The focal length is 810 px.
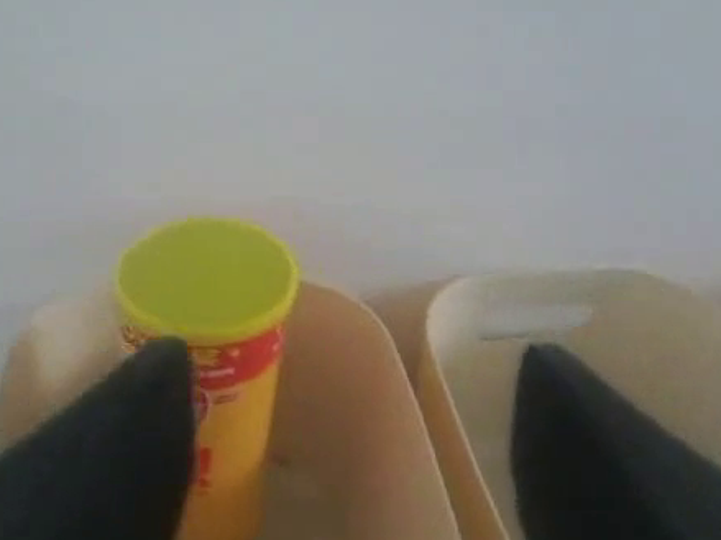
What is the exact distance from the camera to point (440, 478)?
14.40 inches

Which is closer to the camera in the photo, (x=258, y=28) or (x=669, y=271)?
(x=258, y=28)

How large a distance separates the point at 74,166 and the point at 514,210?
0.792ft

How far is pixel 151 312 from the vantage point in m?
0.27

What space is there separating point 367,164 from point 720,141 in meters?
0.21

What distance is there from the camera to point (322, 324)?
1.420 ft

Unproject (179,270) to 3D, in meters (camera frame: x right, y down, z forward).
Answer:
(-0.065, 0.000, 0.293)

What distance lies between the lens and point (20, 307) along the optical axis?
0.43 meters

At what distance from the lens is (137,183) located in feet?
1.32

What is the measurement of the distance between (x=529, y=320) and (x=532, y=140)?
12.9 centimetres

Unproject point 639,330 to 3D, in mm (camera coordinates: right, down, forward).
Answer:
(178, 38, 519)

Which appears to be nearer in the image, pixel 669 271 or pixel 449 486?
pixel 449 486

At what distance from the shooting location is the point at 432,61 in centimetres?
38.9

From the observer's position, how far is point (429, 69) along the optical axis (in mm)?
392

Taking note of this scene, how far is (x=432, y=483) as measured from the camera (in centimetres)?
36.9

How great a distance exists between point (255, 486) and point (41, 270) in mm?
162

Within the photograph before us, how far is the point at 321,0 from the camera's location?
1.166 feet

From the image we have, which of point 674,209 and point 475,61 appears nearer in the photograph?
point 475,61

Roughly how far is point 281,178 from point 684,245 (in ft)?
0.89

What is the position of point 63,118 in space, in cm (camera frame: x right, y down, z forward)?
(-13.6, -6.9, 37.0)

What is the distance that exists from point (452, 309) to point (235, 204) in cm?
13.8
